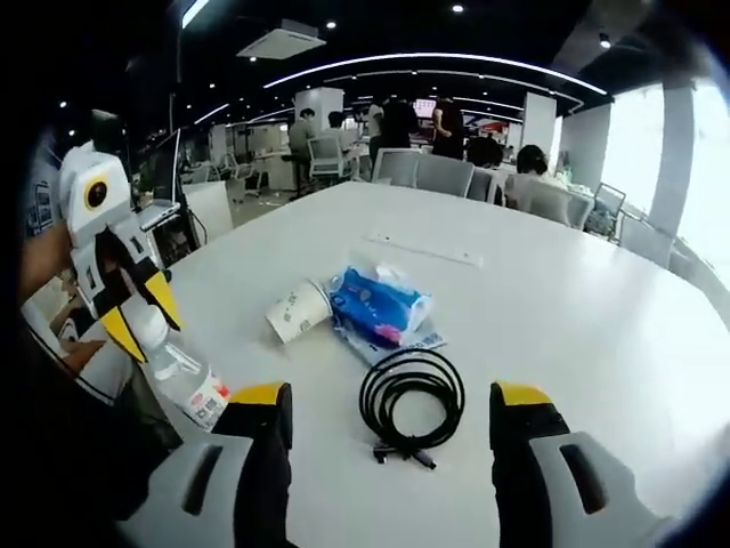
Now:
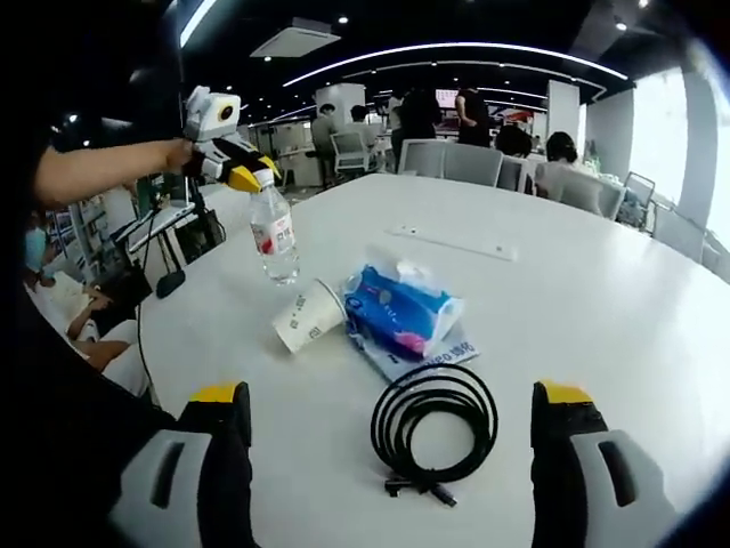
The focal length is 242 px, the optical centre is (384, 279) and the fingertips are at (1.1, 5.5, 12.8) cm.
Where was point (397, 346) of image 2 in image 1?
[376, 337]
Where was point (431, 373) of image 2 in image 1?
[407, 357]
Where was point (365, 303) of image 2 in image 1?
[348, 300]
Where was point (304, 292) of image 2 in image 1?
[295, 289]
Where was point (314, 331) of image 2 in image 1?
[304, 324]
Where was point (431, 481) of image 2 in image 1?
[413, 447]
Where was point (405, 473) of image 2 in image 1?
[390, 440]
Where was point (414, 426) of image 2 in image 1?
[394, 402]
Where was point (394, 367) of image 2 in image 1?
[374, 354]
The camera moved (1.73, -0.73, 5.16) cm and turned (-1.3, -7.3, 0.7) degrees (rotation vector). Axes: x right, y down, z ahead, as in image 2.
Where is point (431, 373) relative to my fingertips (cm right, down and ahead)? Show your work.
Same point in image 1: (407, 357)
Lens distortion: too large to triangulate
Depth by eye ≈ 25.6 cm
Right of the camera ≈ 5.4 cm
Down from the camera ≈ 10.7 cm
From the fingertips = (right, down, depth) − fingertips = (5.4, 10.7, 25.6) − (1.1, 5.5, 12.8) = (4.3, 5.2, 12.8) cm
Would closing now pinch that exact spot? no
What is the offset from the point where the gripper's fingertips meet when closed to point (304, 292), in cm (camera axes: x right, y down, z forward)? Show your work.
Same point in image 1: (295, 289)
Lens distortion: small
Without the rotation = (295, 289) rotated by (1.3, 7.3, -0.7) degrees = (329, 284)
Disparity in x = 329 − 304 = 25 px
Pixels from centre = 329 − 384 = -55 px
Depth = (focal length × move right − pixels from centre × move ahead) / disparity = (242 × 1.73 − (-55) × 5.16) / 25 = (418.66 − (-283.8)) / 25 = 702.46 / 25 = 28.1 cm
Right of the camera ≈ -9.6 cm
Down from the camera ≈ 1.5 cm
From the fingertips = (right, down, depth) − fingertips = (-9.6, 1.5, 28.1) − (1.1, 5.5, 12.8) = (-10.7, -4.0, 15.3) cm
Would closing now pinch that exact spot? no
